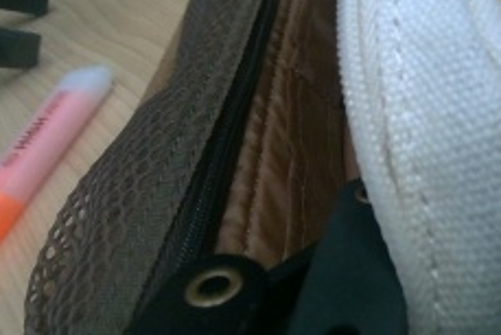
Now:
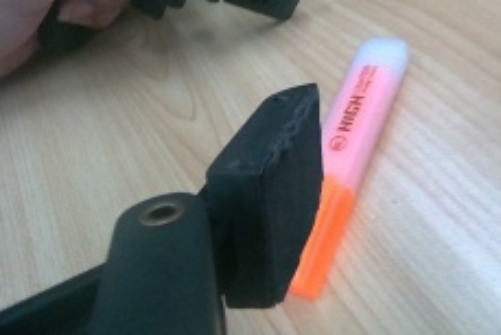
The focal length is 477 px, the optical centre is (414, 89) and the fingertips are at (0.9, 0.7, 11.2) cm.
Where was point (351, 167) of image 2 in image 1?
[16, 178]
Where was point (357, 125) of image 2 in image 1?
[34, 142]
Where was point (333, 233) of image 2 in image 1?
out of view
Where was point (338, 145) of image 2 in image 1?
[9, 161]
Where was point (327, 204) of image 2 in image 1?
out of view
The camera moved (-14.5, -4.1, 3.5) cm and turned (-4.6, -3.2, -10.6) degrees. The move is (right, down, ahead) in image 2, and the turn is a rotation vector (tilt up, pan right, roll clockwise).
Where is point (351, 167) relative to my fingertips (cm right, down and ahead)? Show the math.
Match in image 1: (16, 178)
Lens distortion: small
With the camera's turn undone = (16, 178) rotated by (4.6, 3.2, 10.6) degrees = (56, 68)
Shift in x = 56 - 351 = -295 px
Pixels from centre = 56 - 414 = -358 px
Depth = (focal length × move right - pixels from centre × move ahead) / shift = (477 × (-14.5) - (-358) × 3.5) / (-295) = (-6916.5 - (-1253)) / (-295) = -5663.5 / (-295) = 19.2 cm
Right of the camera = (x - centre x) × depth / focal length = (351 - 414) × 19.2 / 477 = -2.5 cm
Down from the camera = (y - centre y) × depth / focal length = (167 - 89) × 19.2 / 477 = 3.1 cm
Offset = (right, down, depth) - fingertips = (-2.5, 3.1, 19.2) - (0.9, 0.7, 11.2) = (-3.4, 2.4, 8.0) cm
Is that point where the fingertips would close? no
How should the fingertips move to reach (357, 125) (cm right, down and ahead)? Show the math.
Match in image 1: (34, 142)
Lens distortion: small
With the camera's turn undone = (34, 142) rotated by (4.6, 3.2, 10.6) degrees = (76, 37)
Shift in x = 76 - 357 = -281 px
Pixels from centre = 76 - 414 = -338 px
Depth = (focal length × move right - pixels from centre × move ahead) / shift = (477 × (-14.5) - (-338) × 3.5) / (-281) = (-6916.5 - (-1183)) / (-281) = -5733.5 / (-281) = 20.4 cm
Right of the camera = (x - centre x) × depth / focal length = (357 - 414) × 20.4 / 477 = -2.4 cm
Down from the camera = (y - centre y) × depth / focal length = (125 - 89) × 20.4 / 477 = 1.5 cm
Offset = (right, down, depth) - fingertips = (-2.4, 1.5, 20.4) - (0.9, 0.7, 11.2) = (-3.3, 0.8, 9.2) cm
Is that point where the fingertips would close? no
